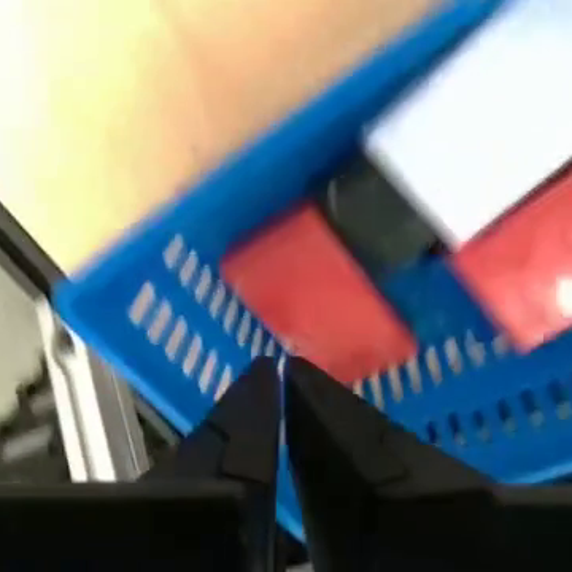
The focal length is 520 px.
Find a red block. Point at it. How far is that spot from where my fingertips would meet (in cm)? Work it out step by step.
Where the fingertips would meet: pixel (278, 377), depth ≈ 10.9 cm
Red block: pixel (301, 285), depth ≈ 16.5 cm
Ahead = object depth − fingertip depth = 16.5 − 10.9 = 5.6 cm
Right of the fingertips ≈ 1.3 cm
Down from the fingertips ≈ -2.0 cm
Distance = √(ahead² + right² + down²) = √(5.6² + 1.3² + (-2.0)²) = 6.1 cm
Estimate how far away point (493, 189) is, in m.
0.113
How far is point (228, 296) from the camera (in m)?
0.168
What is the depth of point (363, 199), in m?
0.145
